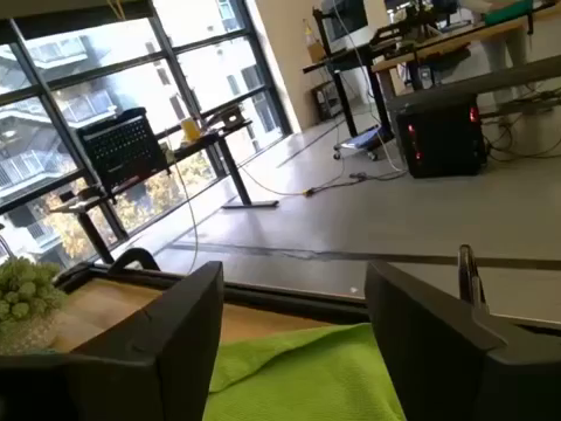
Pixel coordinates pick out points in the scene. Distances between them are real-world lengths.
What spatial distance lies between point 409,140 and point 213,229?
172.7cm

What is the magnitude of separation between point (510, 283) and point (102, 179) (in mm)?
2005

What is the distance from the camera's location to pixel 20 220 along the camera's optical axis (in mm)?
2732

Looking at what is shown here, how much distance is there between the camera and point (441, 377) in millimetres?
70

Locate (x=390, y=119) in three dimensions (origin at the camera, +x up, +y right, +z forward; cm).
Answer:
(68.6, 83.2, 291.8)

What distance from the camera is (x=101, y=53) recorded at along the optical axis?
3189 mm

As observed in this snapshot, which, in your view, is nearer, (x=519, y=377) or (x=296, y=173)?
(x=519, y=377)

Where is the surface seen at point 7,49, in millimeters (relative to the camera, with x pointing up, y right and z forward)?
(1199, -2038, 2695)

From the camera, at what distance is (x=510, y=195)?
2155 millimetres

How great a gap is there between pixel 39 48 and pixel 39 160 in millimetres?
881

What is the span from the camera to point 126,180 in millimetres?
2109

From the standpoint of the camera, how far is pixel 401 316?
0.276ft

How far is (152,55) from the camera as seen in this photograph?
353.7cm

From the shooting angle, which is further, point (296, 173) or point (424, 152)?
point (296, 173)

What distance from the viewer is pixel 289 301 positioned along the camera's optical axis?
1.370 feet

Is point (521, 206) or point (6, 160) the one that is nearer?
point (521, 206)

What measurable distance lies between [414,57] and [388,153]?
921 mm

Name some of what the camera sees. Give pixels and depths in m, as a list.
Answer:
- spread lime towel (304,368): 0.318 m
